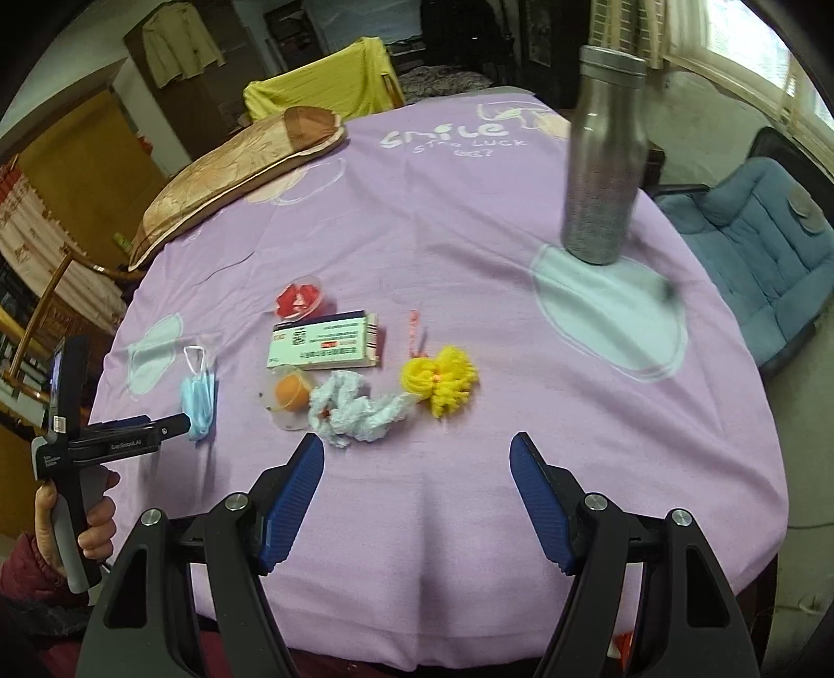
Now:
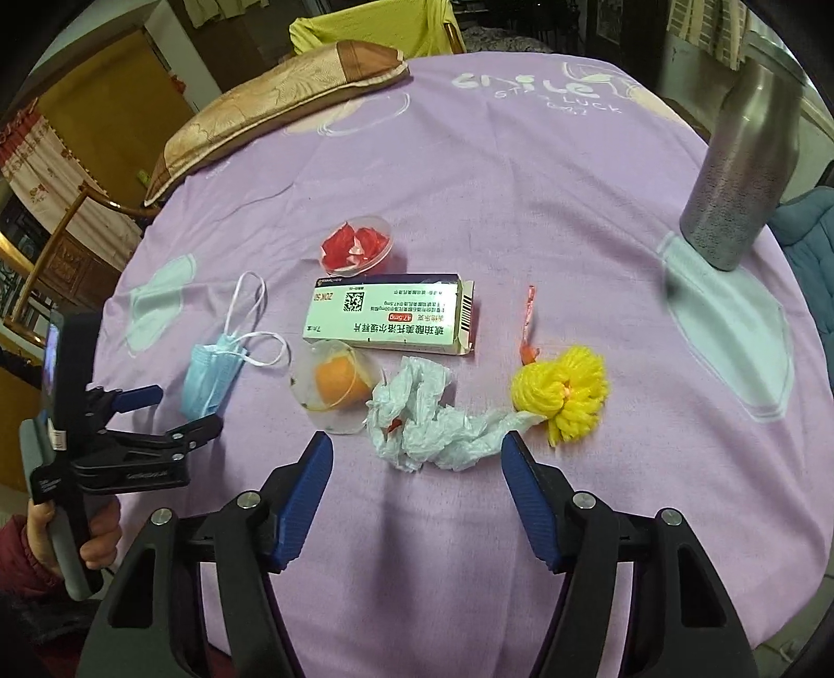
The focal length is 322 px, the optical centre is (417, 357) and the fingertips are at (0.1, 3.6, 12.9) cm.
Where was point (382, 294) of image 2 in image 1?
[316, 330]
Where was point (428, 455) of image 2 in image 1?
[344, 428]
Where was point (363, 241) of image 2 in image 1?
[304, 294]
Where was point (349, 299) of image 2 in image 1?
[296, 337]
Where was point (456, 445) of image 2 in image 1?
[363, 420]
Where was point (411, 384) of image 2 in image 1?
[334, 385]
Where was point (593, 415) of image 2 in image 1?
[463, 392]
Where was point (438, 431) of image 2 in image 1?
[349, 411]
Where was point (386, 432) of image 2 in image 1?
[320, 418]
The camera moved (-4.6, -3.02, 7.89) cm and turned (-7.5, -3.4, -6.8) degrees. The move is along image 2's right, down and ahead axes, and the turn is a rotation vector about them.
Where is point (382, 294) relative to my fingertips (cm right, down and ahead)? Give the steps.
Match in image 1: (316, 330)
Lens distortion: too large to triangulate
Estimated depth: about 19.5 cm
Right of the camera = (x - centre x) * depth / focal length = (382 - 417) * 19.5 / 322 = -2.1 cm
Down from the camera = (y - centre y) * depth / focal length = (294 - 357) * 19.5 / 322 = -3.8 cm
Offset = (right, down, depth) - fingertips = (-2.1, -3.8, 19.5) - (0.1, 3.6, 12.9) = (-2.2, -7.4, 6.6) cm
Between the fingers? no
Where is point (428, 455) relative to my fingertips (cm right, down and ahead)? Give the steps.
Match in image 1: (344, 428)
Lens distortion: small
Corrected for the turn = (344, 428) rotated by (7.5, 3.4, 6.8) degrees = (360, 377)
Shift in y = 377 - 455 = -78 px
Pixels from centre = 377 - 357 = 20 px
Depth = (focal length * move down - pixels from centre * move ahead) / shift = (322 * (-3.02) - 20 * 7.89) / (-78) = (-972.44 - 157.8) / (-78) = -1130.24 / (-78) = 14.5 cm
Right of the camera: about 0.5 cm
Down from the camera: about 4.6 cm
Offset = (right, down, depth) - fingertips = (0.5, 4.6, 14.5) - (0.1, 3.6, 12.9) = (0.4, 1.0, 1.6) cm
Between the fingers? maybe
